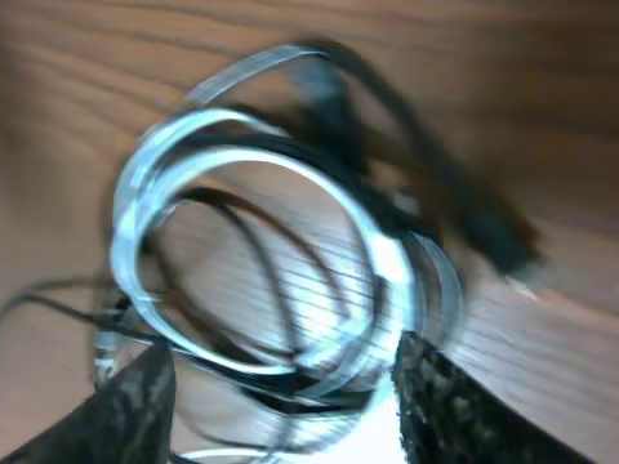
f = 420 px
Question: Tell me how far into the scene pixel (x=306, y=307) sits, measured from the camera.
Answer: 163 mm

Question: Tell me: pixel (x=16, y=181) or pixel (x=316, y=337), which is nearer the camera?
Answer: pixel (x=316, y=337)

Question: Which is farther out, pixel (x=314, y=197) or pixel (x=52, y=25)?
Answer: pixel (x=52, y=25)

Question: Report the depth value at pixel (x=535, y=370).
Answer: 135 mm

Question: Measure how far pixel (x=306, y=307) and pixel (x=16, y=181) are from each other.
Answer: 183 mm

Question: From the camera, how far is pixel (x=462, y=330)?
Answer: 142 mm

